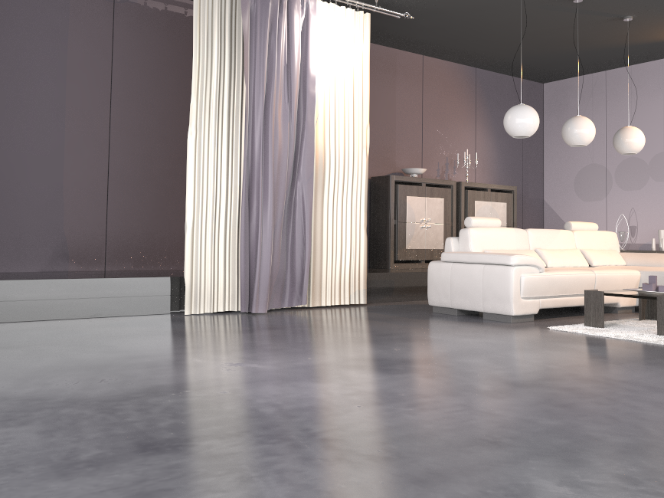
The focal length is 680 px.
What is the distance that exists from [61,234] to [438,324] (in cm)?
336

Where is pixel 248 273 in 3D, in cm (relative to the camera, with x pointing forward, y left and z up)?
(558, 69, -20)

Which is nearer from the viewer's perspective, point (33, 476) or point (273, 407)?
point (33, 476)

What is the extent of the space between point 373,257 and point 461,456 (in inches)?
236

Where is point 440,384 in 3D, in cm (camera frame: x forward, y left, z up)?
(303, -47, -59)

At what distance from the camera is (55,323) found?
479 cm

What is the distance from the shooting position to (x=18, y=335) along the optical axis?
165 inches

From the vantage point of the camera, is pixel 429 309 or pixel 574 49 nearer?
pixel 429 309

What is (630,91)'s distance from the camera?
896 centimetres

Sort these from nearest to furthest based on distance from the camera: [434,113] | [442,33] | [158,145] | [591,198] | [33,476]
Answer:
[33,476] → [158,145] → [442,33] → [434,113] → [591,198]

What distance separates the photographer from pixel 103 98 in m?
6.14

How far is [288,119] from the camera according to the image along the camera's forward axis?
5804 millimetres

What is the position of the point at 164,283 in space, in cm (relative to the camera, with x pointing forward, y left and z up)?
(550, 136, -28)

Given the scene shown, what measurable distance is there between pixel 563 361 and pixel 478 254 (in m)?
1.97

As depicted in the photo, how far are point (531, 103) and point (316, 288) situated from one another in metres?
5.38

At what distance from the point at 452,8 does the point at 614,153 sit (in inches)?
145

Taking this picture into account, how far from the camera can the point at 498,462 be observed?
1995 millimetres

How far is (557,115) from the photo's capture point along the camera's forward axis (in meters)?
9.86

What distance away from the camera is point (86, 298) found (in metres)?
5.14

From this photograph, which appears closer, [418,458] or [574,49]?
[418,458]

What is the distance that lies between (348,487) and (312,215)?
14.7 ft

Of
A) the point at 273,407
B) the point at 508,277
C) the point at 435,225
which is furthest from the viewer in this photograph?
the point at 435,225

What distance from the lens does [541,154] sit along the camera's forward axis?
10.0 meters
